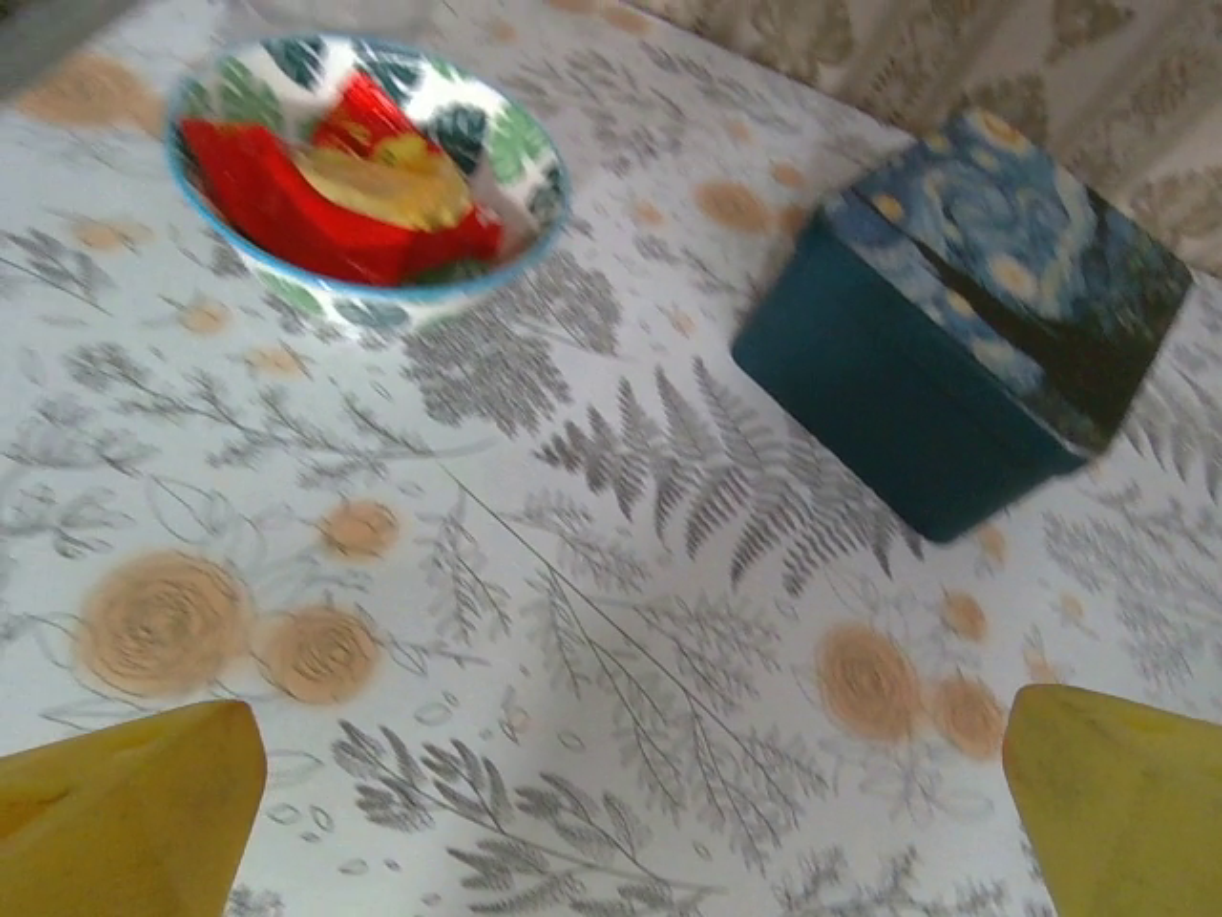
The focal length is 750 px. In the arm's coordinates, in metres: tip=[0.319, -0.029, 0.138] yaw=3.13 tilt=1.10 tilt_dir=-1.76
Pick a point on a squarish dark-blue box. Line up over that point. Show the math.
Squarish dark-blue box: at (965, 316)
Spot straight below the gripper: (470, 862)
Error right in the picture ~ 0.139 m
Error up in the picture ~ 0.162 m
Picture right, in the arm's axes = (cos(yaw), sin(yaw)) = (cos(3.13), sin(3.13)) = (-1.000, 0.012)
Picture up, in the arm's axes = (-sin(yaw), cos(yaw)) = (-0.012, -1.000)
Move = error right * picture right + error up * picture up = 0.139 * (-1.000, 0.012) + 0.162 * (-0.012, -1.000) = (-0.141, -0.160) m
New position = tip + move = (0.319, -0.029) + (-0.141, -0.160) = (0.178, -0.189) m
Distance to move = sqrt((-0.141)**2 + (-0.160)**2) = 0.213 m
Already lined up (within 0.02 m)? 0.213 >= 0.02, so no
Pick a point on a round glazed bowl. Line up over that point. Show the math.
Round glazed bowl: at (363, 302)
Spot straight below the gripper: (470, 862)
Error right in the picture ~ -0.055 m
Error up in the picture ~ 0.134 m
Picture right, in the arm's axes = (cos(yaw), sin(yaw)) = (cos(3.13), sin(3.13)) = (-1.000, 0.012)
Picture up, in the arm's axes = (-sin(yaw), cos(yaw)) = (-0.012, -1.000)
Move = error right * picture right + error up * picture up = -0.055 * (-1.000, 0.012) + 0.134 * (-0.012, -1.000) = (0.053, -0.135) m
New position = tip + move = (0.319, -0.029) + (0.053, -0.135) = (0.372, -0.164) m
Distance to move = sqrt(0.053**2 + (-0.135)**2) = 0.145 m
Already lined up (within 0.02 m)? 0.145 >= 0.02, so no
